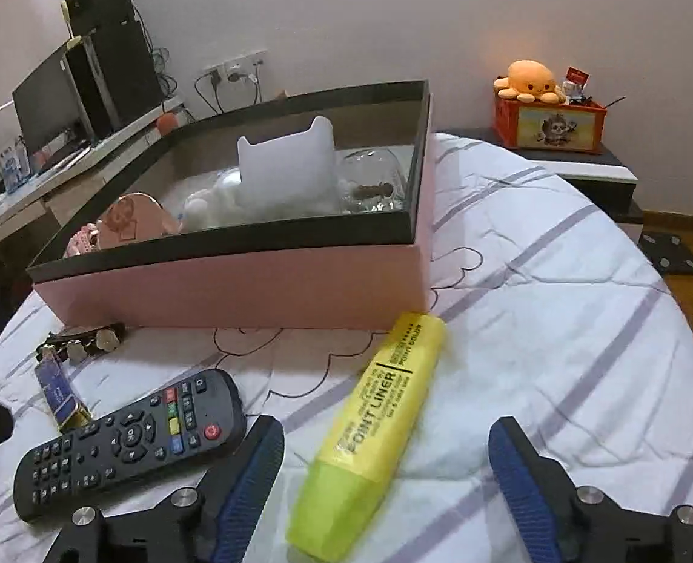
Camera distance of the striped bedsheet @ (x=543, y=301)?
about 15.6 centimeters
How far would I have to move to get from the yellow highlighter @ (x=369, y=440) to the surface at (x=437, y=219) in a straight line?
about 14.8 centimeters
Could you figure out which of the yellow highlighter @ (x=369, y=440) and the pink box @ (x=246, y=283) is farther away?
the pink box
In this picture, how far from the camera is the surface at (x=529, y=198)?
about 22.2 centimeters
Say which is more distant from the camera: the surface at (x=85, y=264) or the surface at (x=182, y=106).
the surface at (x=182, y=106)
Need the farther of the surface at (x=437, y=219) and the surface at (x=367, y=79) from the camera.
the surface at (x=367, y=79)
